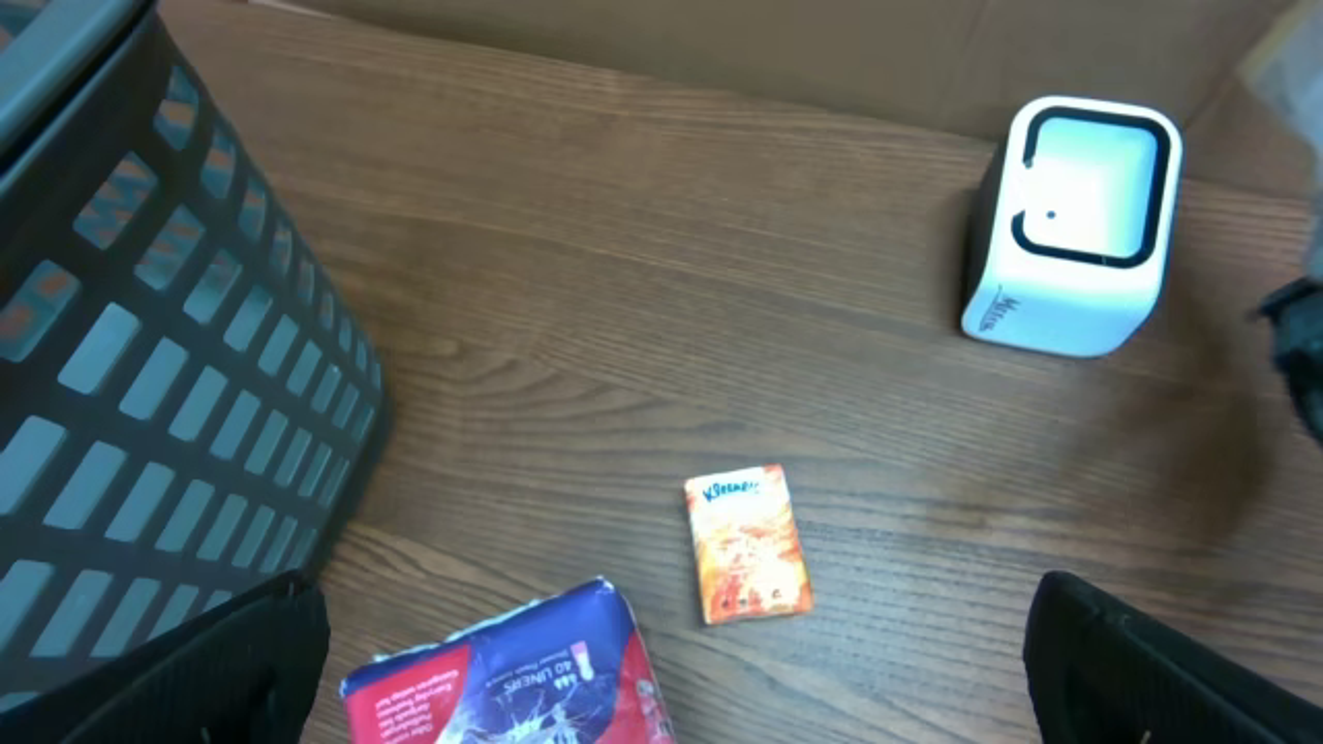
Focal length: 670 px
To grasp the small orange packet, what opening width is needed in centimeters?
5.1 cm
Estimate the actual length of the small orange packet. Give it in centimeters.
7.2 cm
From the camera, how far is the small orange packet in centimeters?
34.3 cm
